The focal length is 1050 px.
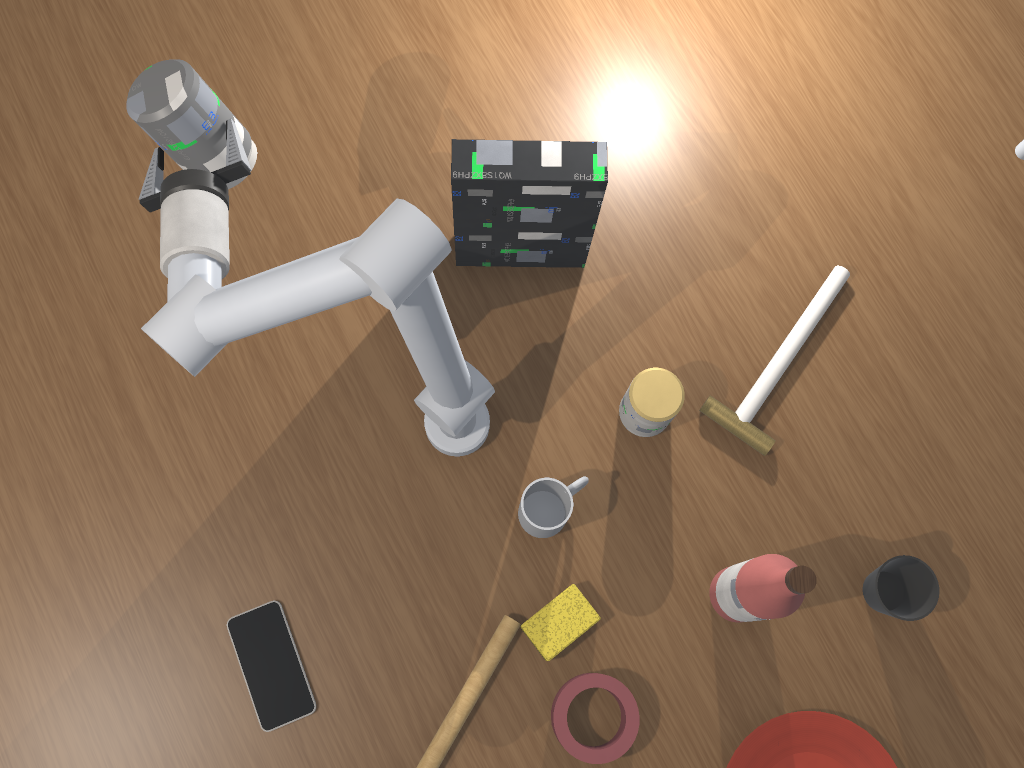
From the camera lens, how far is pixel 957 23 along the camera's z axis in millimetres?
1663

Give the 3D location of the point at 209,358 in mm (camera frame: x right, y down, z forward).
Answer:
(-299, -25, 1033)

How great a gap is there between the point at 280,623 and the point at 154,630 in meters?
0.17

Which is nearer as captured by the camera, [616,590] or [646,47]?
[616,590]

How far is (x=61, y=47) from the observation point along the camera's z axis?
160.5 centimetres

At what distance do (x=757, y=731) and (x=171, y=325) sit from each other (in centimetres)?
90.2

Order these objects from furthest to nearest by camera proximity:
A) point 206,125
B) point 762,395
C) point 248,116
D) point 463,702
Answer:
point 248,116
point 762,395
point 463,702
point 206,125

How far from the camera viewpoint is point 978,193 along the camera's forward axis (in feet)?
5.22

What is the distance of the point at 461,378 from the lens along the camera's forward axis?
1207mm

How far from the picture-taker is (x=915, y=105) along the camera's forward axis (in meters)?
1.62

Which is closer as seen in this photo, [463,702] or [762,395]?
[463,702]

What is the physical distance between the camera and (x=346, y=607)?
1.41 meters

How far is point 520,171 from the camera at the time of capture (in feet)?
4.13

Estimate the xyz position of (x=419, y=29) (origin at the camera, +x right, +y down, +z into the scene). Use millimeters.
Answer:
(-144, -552, 1631)

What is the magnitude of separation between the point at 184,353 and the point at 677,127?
2.952 ft

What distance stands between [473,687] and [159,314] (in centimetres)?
64.9

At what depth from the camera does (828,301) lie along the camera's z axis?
4.971 feet
